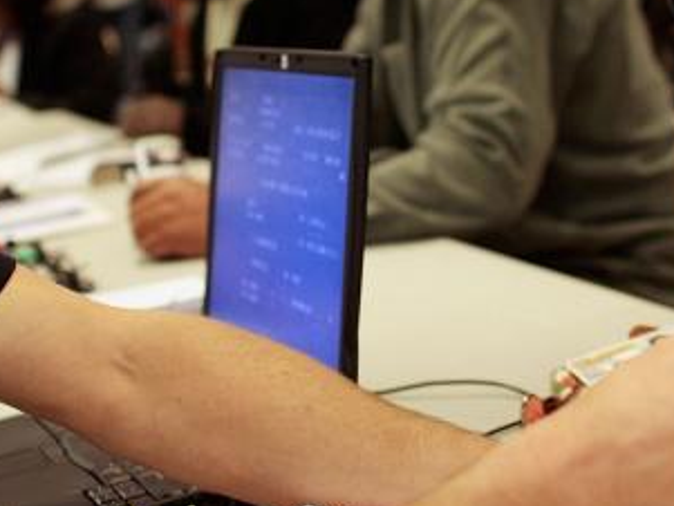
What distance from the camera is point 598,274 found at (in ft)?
7.58

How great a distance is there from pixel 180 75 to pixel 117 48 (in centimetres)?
123

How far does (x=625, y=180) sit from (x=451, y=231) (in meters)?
0.35

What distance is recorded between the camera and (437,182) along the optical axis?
211cm

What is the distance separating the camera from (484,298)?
1.78 meters

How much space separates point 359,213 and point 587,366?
24 cm

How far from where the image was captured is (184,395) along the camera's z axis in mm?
1131

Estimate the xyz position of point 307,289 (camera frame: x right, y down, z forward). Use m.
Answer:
(-0.03, 0.04, 1.44)

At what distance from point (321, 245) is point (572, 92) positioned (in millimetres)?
1008

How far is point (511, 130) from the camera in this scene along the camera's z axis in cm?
212

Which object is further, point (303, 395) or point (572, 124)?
point (572, 124)

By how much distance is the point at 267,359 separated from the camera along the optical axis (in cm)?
115

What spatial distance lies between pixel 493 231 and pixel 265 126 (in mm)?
760

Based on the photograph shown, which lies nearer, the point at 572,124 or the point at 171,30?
the point at 572,124

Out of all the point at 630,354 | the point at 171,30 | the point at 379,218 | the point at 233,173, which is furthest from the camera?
the point at 171,30

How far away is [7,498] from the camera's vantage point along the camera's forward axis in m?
1.25

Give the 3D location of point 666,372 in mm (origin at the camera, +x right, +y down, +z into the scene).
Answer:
(170, 62, 768)

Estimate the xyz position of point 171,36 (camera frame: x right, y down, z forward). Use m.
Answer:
(-0.49, -0.64, 4.39)

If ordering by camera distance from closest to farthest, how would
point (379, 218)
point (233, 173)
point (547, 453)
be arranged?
point (547, 453) → point (233, 173) → point (379, 218)

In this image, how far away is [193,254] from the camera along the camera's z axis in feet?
7.33

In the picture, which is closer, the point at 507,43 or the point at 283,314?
the point at 283,314

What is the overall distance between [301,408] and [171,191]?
116 centimetres

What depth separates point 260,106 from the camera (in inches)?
61.3
